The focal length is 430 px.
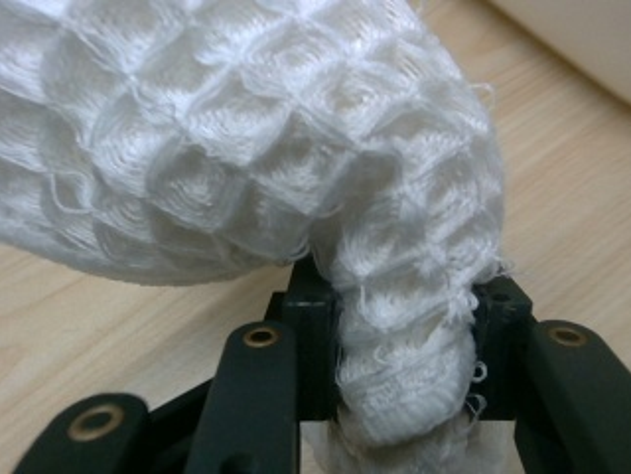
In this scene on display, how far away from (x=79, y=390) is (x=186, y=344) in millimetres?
38

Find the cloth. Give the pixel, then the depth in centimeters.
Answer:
(211, 149), 6.2 centimeters

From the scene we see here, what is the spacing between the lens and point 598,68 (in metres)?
0.142

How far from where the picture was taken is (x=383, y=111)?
0.063 m

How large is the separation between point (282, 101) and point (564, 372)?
2.23 inches

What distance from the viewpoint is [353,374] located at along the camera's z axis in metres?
0.074

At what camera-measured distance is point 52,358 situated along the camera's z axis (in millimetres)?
154

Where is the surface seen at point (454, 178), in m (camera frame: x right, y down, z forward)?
(0.023, -0.010, 0.068)

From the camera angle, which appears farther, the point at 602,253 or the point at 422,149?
the point at 602,253

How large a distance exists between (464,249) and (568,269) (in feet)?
0.251

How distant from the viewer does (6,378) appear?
0.155m

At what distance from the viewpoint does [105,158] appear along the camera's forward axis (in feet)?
0.217

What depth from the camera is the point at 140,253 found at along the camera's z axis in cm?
7.4

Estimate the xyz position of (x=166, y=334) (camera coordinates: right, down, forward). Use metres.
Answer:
(-0.050, 0.033, 0.149)

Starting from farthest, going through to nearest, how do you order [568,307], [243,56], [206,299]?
[206,299]
[568,307]
[243,56]

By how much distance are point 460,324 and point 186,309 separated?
10.4 cm

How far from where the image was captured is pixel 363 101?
2.45 inches

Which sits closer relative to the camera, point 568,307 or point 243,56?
point 243,56
